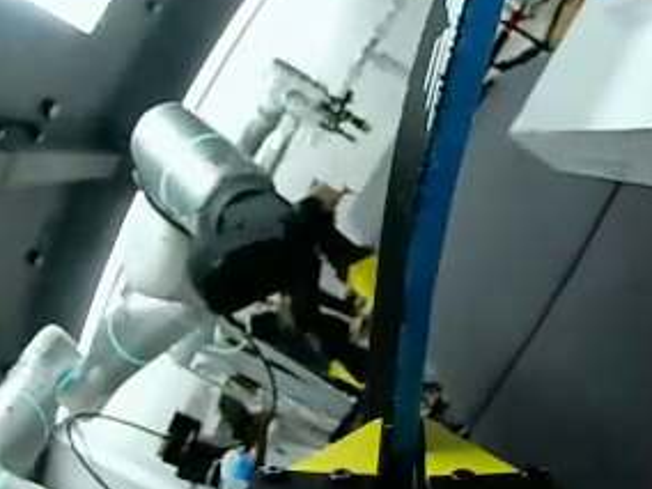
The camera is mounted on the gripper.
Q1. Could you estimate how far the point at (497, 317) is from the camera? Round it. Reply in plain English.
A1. The distance between the camera and the point at (497, 317) comes out to 2 feet.

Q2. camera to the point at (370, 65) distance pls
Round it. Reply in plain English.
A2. The photo places the point at (370, 65) at a depth of 13 feet.

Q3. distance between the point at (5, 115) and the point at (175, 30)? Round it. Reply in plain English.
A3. The straight-line distance between the point at (5, 115) and the point at (175, 30) is 7 feet.

